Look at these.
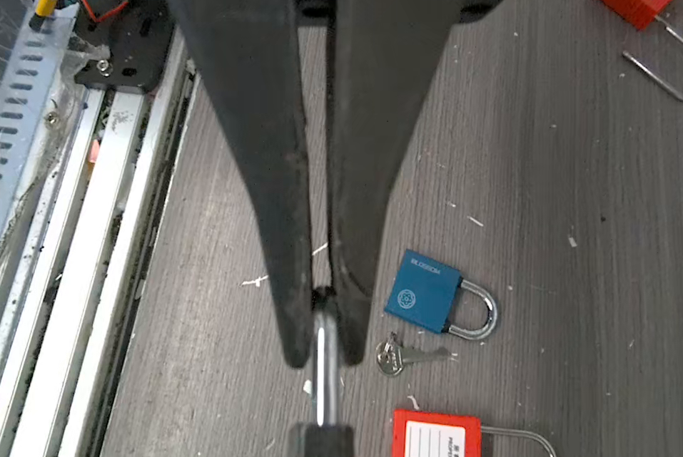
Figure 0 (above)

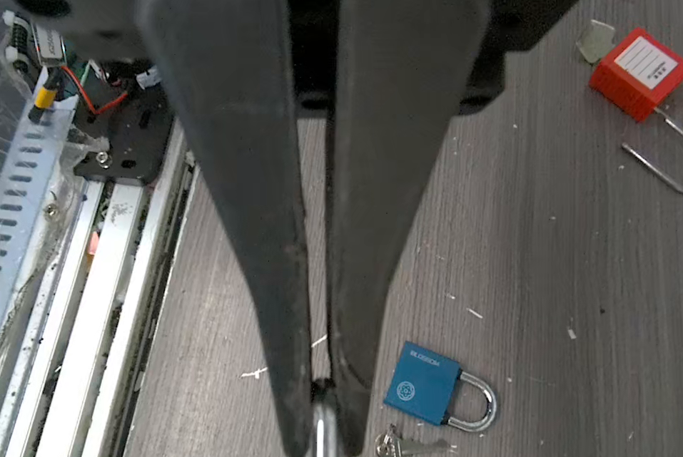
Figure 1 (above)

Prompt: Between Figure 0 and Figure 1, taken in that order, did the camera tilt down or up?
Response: up

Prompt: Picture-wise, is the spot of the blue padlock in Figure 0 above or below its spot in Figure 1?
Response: above

